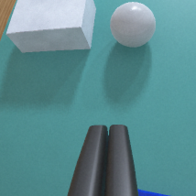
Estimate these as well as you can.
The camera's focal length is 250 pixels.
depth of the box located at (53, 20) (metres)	0.30
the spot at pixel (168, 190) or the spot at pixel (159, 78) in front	spot at pixel (168, 190)
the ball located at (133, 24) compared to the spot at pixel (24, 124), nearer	ball located at (133, 24)
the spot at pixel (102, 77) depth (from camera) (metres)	0.31
